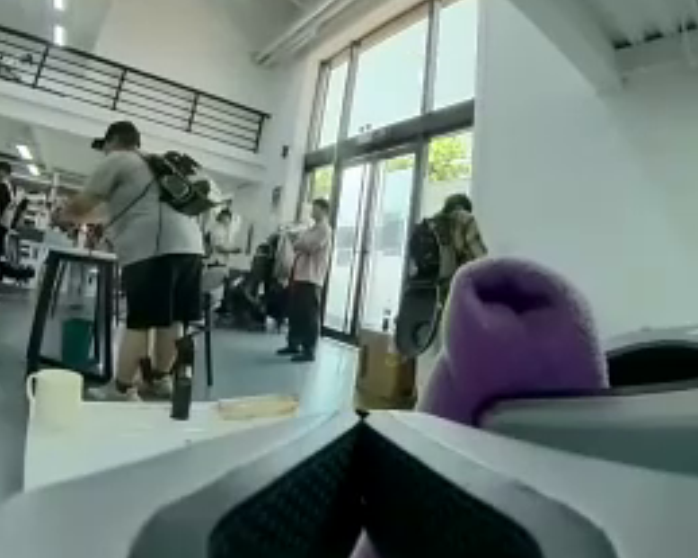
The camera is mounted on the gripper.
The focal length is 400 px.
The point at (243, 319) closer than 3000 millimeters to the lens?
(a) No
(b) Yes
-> (a) No
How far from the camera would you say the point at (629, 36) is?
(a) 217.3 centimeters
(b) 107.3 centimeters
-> (a) 217.3 centimeters
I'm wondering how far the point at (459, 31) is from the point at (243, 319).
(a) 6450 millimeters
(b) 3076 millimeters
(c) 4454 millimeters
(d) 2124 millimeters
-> (c) 4454 millimeters
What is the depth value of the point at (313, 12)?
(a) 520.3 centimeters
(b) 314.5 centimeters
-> (a) 520.3 centimeters
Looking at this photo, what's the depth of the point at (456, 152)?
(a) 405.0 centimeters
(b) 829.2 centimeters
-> (a) 405.0 centimeters
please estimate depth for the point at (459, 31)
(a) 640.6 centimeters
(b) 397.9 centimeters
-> (b) 397.9 centimeters
